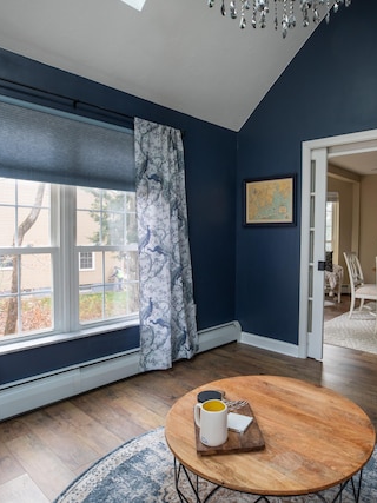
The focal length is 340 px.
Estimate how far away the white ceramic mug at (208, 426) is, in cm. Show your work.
Endpoints: (211, 399), (211, 447)
Physical span ~ 17.4 cm
Span in the image = 447 - 399 = 48 px
Distance = focal length * physical span / span in the image = 340 * 17.4 / 48 = 123.2 cm
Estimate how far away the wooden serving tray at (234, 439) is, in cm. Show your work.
Endpoints: (194, 431), (261, 431)
Physical span ~ 24.7 cm
Span in the image = 261 - 194 = 67 px
Distance = focal length * physical span / span in the image = 340 * 24.7 / 67 = 125.3 cm
